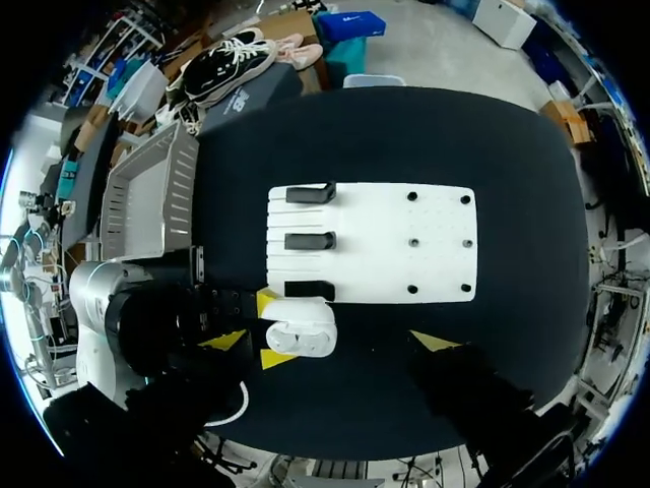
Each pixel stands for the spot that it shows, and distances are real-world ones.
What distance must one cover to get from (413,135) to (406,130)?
13mm

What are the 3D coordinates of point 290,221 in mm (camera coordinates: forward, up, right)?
(293, 48, -54)

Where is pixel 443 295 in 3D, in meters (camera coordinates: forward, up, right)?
(0.259, -0.054, 0.155)

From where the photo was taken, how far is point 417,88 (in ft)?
0.863

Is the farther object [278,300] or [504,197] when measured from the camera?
[504,197]

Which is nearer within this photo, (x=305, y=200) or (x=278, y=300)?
(x=278, y=300)

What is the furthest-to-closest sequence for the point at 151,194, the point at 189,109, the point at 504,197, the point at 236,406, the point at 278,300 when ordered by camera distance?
the point at 189,109, the point at 151,194, the point at 236,406, the point at 504,197, the point at 278,300

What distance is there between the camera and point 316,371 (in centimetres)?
29.8

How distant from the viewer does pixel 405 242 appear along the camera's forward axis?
10.52 inches

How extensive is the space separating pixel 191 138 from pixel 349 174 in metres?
0.314

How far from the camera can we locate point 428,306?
26.9 centimetres

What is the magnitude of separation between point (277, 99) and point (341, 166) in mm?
392

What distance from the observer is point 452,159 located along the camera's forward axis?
259mm

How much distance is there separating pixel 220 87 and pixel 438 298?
715mm

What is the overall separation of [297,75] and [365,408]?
0.845 m

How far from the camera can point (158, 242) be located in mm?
354

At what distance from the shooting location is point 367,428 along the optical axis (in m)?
0.286

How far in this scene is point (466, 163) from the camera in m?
0.255

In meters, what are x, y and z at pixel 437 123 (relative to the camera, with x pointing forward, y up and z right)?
(0.261, 0.208, 0.170)

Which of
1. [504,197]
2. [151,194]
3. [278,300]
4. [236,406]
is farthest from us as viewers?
[151,194]

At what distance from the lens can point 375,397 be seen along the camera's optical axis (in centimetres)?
28.4

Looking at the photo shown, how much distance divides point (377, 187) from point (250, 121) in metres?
0.259
